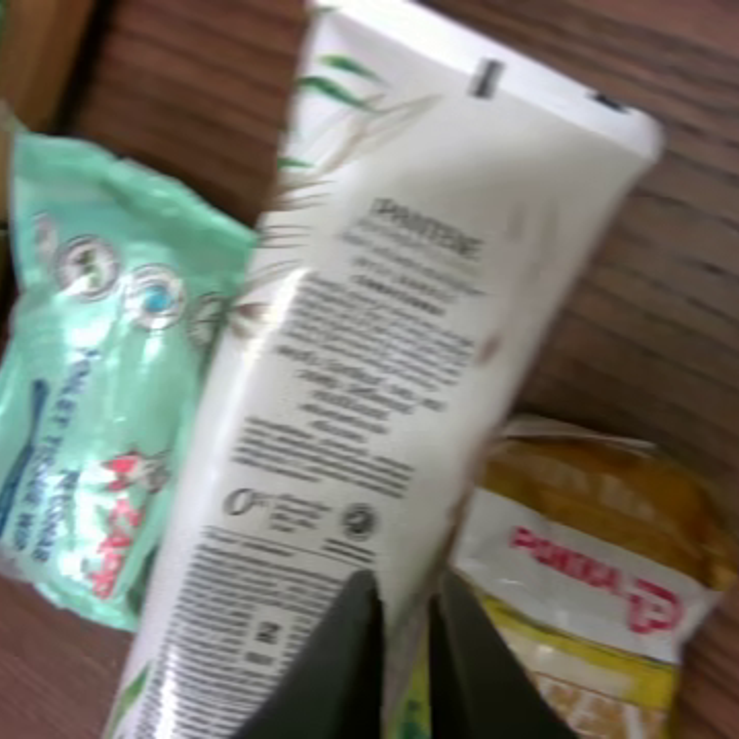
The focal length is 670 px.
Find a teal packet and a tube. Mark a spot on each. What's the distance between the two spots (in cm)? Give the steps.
Teal packet: at (128, 253), depth ~ 14.5 cm
Tube: at (460, 163), depth ~ 12.3 cm
Offset in the image plane ~ 7.2 cm
Depth offset = 14.5 - 12.3 = 2.2 cm
Distance = sqrt(offset in the image plane**2 + depth offset**2) = sqrt(7.2**2 + 2.2**2) = 7.5 cm
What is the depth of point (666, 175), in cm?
14.5
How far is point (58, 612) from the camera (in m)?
0.199
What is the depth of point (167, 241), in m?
0.148
